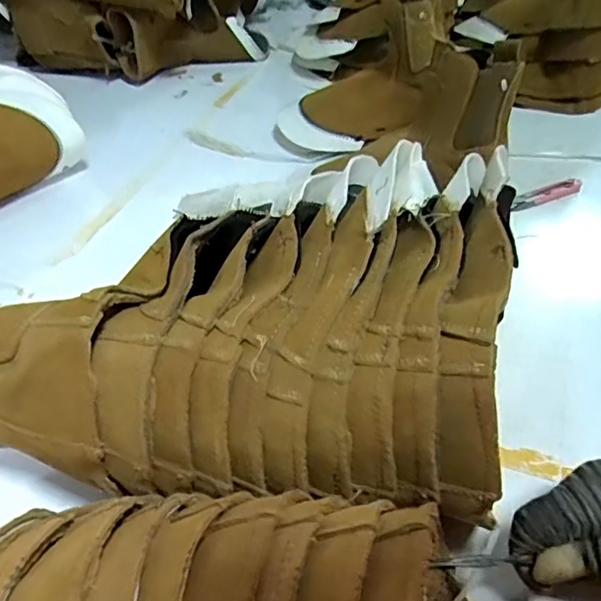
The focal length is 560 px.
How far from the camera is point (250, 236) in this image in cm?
34.1

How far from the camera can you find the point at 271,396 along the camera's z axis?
29.3 centimetres

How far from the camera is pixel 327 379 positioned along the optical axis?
282mm

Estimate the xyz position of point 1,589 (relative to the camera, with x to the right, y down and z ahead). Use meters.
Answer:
(-0.119, 0.115, 0.223)

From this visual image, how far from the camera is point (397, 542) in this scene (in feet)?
0.741

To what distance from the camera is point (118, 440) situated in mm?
322

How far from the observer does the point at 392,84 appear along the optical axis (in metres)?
0.681

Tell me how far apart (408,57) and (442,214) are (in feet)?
1.502

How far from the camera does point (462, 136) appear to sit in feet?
1.854

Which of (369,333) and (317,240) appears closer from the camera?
(369,333)

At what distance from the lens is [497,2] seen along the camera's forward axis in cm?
84.3

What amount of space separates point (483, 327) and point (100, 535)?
0.198 meters

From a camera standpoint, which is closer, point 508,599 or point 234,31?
point 508,599

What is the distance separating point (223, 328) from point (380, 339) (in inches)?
3.42

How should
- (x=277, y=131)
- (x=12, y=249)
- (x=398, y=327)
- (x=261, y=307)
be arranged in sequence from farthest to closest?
(x=277, y=131) → (x=12, y=249) → (x=261, y=307) → (x=398, y=327)

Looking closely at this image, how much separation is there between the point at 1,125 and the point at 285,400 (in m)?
0.582

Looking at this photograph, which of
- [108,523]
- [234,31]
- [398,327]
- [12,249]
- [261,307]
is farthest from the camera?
[234,31]

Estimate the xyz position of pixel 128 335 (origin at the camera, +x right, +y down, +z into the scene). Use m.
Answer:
(-0.099, 0.020, 0.320)

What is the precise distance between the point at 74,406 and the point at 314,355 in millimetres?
148

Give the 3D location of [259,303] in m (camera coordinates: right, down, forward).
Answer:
(-0.023, 0.002, 0.320)

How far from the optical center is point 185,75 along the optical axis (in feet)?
3.290

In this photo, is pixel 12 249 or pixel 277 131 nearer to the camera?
pixel 12 249

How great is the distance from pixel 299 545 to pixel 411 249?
0.182 meters
